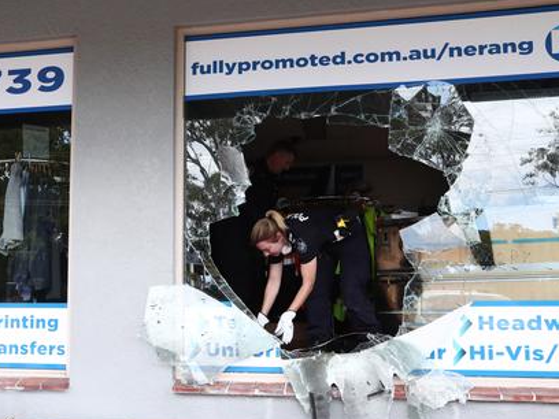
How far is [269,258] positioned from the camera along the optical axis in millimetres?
5358

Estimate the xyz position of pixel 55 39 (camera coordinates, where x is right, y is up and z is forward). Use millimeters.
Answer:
(-1559, 1190, 5013)

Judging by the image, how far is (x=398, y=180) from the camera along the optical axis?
694 cm

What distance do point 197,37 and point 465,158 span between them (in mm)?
1928

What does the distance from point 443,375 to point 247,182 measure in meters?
1.82

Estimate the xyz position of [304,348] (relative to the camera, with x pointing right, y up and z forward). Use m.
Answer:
(0.17, -0.98, 5.20)

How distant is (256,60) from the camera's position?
193 inches

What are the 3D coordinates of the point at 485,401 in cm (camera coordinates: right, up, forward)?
(119, -111, 438)

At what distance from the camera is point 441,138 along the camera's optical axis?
488cm

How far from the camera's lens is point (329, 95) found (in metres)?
4.89

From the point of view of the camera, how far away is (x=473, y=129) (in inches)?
191

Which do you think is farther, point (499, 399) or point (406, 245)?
point (406, 245)

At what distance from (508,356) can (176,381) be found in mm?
2033

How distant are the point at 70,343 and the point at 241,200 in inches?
59.3

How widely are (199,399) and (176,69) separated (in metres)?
2.15

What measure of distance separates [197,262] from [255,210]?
77 centimetres

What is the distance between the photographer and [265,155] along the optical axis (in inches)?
229

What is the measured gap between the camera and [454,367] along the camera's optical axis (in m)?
4.52

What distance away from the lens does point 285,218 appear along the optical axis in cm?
549
